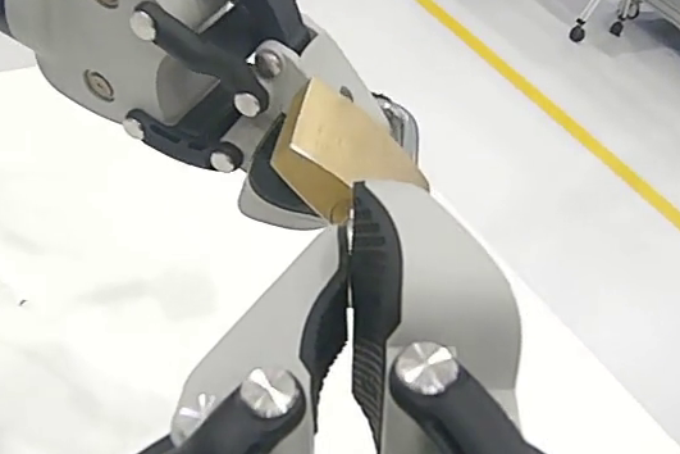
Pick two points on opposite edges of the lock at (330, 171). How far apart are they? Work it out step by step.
True size ≈ 3.2 cm
Opposite edges: (303, 199), (378, 124)
Size in pixels = √((378 − 303)² + (199 − 124)²) = 106 px
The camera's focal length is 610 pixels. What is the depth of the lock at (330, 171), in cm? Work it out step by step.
Distance = focal length × true size / size in pixels = 610 × 3.2 / 106 = 18.4 cm
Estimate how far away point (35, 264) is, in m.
0.39
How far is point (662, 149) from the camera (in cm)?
224.8
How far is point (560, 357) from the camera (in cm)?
44.9
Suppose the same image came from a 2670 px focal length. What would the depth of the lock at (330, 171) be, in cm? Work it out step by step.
Distance = focal length × true size / size in pixels = 2670 × 3.2 / 106 = 80.6 cm
